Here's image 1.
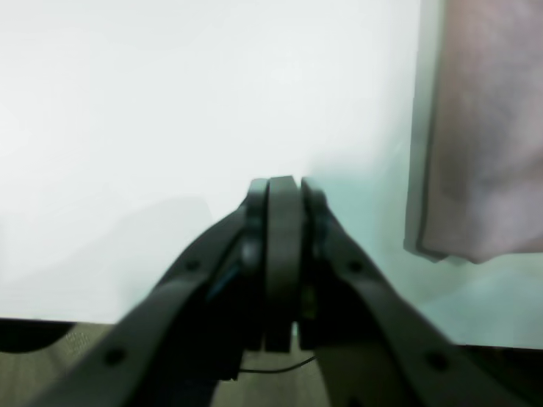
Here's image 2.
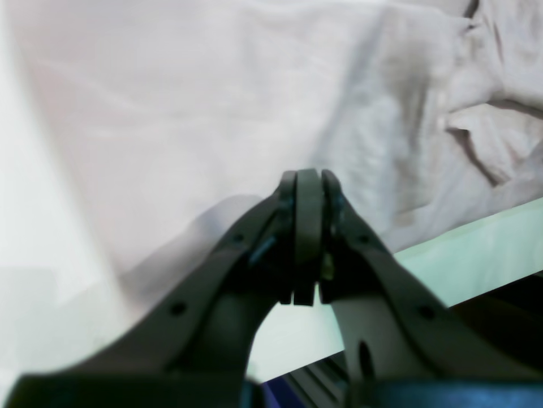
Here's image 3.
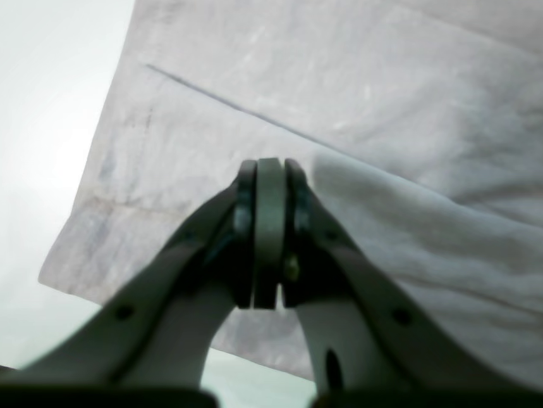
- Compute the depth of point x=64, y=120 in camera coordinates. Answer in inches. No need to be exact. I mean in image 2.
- 7 inches
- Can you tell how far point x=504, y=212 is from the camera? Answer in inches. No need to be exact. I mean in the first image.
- 9 inches
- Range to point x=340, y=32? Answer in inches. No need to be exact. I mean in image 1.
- 9 inches
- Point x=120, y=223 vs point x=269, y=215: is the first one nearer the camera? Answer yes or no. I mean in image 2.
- no
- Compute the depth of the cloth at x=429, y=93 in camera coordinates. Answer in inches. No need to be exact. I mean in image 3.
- 8 inches
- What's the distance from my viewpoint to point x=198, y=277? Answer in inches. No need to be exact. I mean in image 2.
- 3 inches
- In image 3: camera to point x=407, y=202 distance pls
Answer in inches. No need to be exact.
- 8 inches
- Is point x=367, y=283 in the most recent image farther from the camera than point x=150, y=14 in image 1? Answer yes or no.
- no
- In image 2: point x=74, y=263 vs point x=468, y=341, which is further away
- point x=74, y=263
